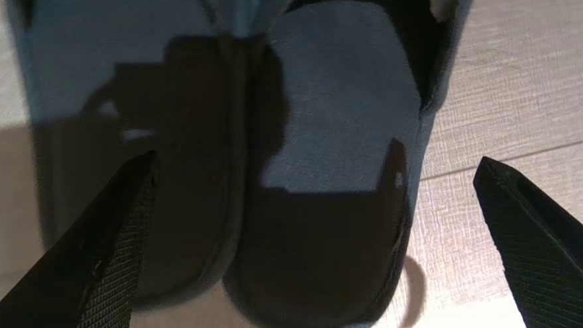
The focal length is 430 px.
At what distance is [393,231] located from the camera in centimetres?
18.6

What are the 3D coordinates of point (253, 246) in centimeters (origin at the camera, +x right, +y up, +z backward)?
(-1.6, -3.4, -17.3)

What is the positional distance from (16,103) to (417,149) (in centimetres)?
17.8

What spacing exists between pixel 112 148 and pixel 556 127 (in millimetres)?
225

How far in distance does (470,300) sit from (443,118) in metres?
0.096

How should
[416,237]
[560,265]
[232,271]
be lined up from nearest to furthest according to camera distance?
[560,265], [232,271], [416,237]

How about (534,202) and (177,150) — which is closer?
(534,202)

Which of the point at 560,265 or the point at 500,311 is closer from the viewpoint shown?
the point at 560,265

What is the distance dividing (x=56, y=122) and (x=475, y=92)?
199mm

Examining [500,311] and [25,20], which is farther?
[500,311]

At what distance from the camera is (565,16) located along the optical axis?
0.232m

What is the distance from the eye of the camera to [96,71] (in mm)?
179

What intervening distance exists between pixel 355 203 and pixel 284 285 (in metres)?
0.046

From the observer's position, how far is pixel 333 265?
0.177 m

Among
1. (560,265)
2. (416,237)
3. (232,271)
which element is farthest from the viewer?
(416,237)

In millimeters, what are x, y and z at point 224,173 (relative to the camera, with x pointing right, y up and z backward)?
(-28, -4, -177)

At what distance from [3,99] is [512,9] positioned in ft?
0.809

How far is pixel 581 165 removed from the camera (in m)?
0.233

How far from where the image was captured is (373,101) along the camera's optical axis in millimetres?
190

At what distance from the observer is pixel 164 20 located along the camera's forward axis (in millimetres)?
182

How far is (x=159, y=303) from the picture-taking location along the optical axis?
0.170m

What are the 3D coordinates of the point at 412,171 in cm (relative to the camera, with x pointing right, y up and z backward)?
(5.8, -0.4, -20.4)

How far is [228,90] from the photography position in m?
0.182
